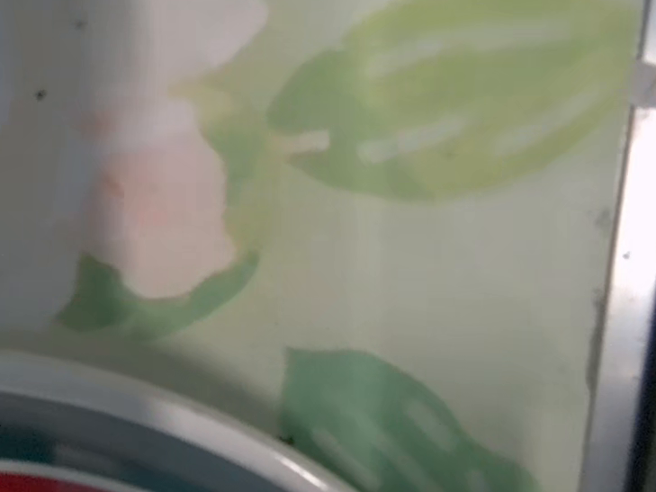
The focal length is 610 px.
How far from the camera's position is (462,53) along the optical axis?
0.088m

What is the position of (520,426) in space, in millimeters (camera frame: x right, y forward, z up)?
(29, 99, -27)

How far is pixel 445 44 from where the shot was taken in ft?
0.287

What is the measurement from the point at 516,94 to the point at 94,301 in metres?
0.066

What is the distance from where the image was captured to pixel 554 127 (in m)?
0.091

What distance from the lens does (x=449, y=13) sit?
87mm

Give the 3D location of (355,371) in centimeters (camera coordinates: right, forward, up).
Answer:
(0.4, 9.5, -1.9)

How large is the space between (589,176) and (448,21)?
0.095 feet

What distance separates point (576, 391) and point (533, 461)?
12 millimetres

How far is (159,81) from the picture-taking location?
0.084m

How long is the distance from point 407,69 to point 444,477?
2.32 inches

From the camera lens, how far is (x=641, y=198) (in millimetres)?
99

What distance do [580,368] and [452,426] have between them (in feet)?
0.069

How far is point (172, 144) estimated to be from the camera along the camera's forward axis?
86 millimetres

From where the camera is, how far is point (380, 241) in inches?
3.63

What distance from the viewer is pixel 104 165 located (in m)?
0.085

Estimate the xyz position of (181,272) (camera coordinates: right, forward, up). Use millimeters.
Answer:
(-22, 89, -4)
